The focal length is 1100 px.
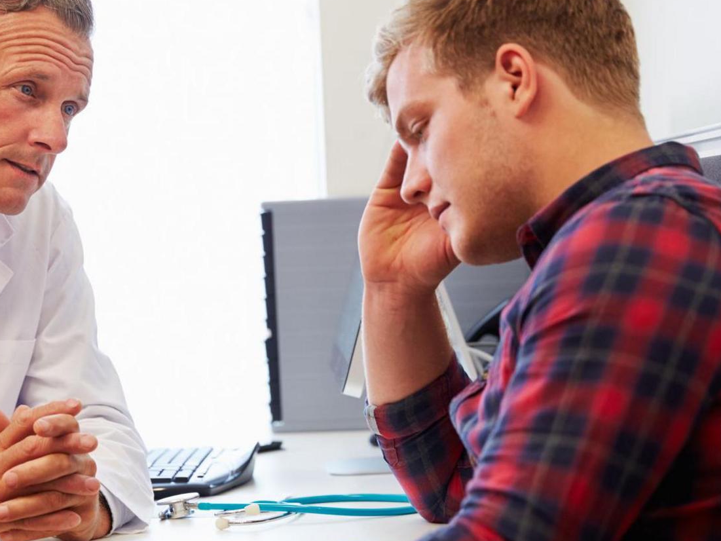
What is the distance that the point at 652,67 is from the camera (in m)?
2.28

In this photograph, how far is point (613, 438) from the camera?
66 centimetres

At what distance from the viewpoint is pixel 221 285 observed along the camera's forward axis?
2942mm

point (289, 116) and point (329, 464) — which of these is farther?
point (289, 116)

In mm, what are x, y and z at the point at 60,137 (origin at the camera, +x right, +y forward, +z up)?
(-400, 1451, 177)

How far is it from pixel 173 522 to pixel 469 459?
0.35 m

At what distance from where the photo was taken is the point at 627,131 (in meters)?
0.90

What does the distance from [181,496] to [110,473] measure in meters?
0.11

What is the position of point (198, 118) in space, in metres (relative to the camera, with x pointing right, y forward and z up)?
(-0.44, 2.93, 0.41)

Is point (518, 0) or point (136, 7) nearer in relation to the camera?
point (518, 0)

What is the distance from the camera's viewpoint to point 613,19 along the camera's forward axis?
37.2 inches

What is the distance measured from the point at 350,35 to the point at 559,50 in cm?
185

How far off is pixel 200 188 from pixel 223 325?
14.7 inches

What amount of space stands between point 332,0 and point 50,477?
1841mm

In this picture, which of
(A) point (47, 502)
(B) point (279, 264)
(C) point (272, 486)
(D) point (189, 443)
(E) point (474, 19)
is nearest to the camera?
(E) point (474, 19)

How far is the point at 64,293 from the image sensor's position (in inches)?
61.5

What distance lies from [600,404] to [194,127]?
2392 millimetres

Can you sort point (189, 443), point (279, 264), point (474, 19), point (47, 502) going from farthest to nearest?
point (189, 443) > point (279, 264) > point (47, 502) > point (474, 19)

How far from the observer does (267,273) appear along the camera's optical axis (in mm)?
2116

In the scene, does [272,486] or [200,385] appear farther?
[200,385]

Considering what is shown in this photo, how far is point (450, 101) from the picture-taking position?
92 centimetres

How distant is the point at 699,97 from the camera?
1921mm

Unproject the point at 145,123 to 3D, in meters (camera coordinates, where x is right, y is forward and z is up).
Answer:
(-0.58, 2.94, 0.40)
